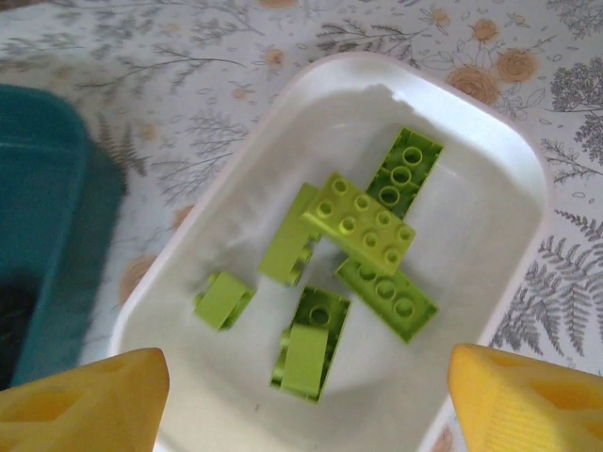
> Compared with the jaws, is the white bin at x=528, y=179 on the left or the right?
Right
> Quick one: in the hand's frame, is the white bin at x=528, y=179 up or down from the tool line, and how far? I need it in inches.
0.3 inches up
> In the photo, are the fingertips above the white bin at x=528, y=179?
No
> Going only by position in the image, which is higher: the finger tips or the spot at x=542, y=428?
The finger tips
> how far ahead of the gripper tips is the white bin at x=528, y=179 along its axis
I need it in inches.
5.0 inches
